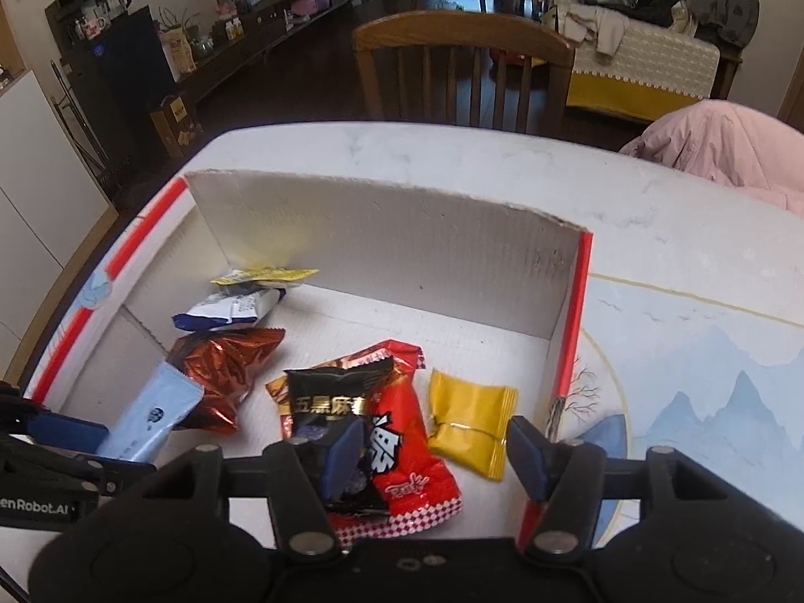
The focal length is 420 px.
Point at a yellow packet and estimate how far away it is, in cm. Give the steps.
Position in the image: (470, 414)
Opposite edges: (460, 464), (475, 383)
Apparent size = sqrt((475 - 460)**2 + (464 - 383)**2) = 82 px
True size ~ 4.8 cm
Depth = focal length * true size / apparent size = 420 * 4.8 / 82 = 24.6 cm
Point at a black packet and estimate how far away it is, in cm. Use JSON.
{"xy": [325, 394], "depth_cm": 19.0}
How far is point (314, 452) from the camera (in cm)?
9.5
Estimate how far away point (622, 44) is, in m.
1.263
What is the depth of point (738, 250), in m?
0.326
